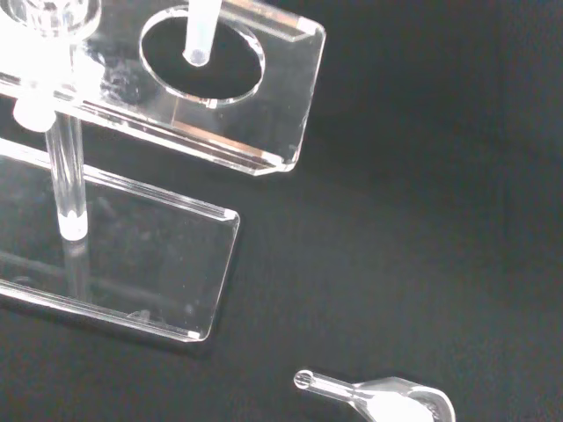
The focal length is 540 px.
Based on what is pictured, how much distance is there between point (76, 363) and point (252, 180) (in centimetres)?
17.3

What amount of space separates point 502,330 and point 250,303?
0.192 m

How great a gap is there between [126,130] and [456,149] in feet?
1.185

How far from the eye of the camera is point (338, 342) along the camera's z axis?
360 millimetres

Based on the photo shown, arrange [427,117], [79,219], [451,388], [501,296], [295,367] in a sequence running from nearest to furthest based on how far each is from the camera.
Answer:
1. [79,219]
2. [295,367]
3. [451,388]
4. [501,296]
5. [427,117]

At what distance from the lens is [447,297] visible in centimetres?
40.2

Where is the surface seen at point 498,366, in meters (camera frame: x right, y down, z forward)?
(0.153, 0.110, 0.387)

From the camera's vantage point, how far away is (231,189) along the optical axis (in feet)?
1.294

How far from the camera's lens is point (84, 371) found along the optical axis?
309 mm

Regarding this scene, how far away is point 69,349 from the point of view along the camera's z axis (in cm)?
31.3

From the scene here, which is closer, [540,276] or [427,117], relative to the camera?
[540,276]

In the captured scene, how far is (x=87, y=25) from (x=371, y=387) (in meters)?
0.267

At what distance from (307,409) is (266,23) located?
0.761ft

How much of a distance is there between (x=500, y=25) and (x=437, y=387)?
412 millimetres

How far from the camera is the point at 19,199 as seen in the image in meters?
0.346

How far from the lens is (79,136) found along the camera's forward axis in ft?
0.839

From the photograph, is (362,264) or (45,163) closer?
(45,163)

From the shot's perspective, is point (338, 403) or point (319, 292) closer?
point (338, 403)

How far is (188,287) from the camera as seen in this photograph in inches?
13.75

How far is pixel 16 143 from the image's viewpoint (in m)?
0.364

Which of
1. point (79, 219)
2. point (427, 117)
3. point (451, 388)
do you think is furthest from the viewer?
point (427, 117)

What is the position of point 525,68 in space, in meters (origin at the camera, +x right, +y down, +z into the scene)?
(0.251, -0.150, 0.564)

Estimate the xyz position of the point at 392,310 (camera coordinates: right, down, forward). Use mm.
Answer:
(77, 71, 384)
